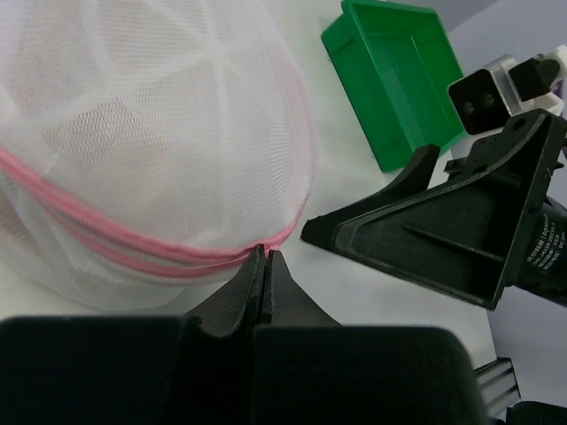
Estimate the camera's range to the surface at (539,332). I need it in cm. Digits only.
60.9
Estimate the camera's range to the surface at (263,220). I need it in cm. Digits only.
13.9
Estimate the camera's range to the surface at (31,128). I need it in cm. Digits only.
10.0
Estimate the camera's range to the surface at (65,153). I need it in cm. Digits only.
10.2
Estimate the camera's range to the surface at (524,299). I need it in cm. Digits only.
62.8
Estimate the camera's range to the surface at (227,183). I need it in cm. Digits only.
12.4
